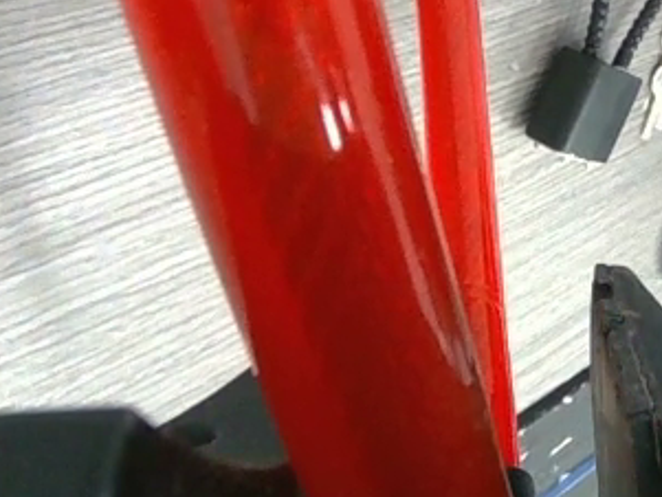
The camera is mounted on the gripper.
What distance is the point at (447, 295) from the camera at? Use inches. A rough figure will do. 2in
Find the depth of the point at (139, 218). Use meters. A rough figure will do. 0.23m
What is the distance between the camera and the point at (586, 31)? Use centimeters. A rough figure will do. 29cm
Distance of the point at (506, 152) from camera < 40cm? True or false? true
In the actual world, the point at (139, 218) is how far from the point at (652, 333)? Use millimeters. 153mm
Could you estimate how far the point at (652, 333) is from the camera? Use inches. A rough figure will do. 4in
